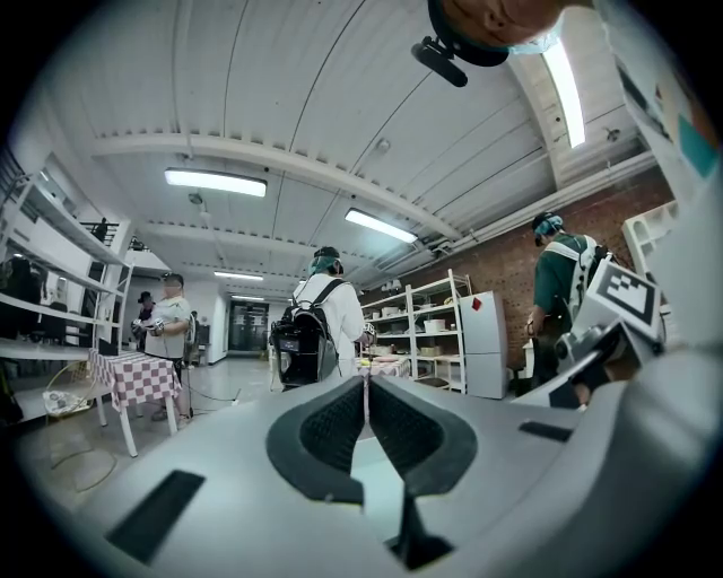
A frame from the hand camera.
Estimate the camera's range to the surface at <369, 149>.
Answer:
1.54m
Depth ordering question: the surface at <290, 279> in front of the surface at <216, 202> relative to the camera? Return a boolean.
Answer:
False
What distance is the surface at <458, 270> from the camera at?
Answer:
3.20m
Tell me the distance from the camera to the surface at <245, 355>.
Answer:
4.83m
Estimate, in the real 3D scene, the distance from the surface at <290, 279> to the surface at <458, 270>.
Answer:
4.49m
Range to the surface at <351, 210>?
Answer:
2.02m
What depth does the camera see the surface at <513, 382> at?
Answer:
2.03m
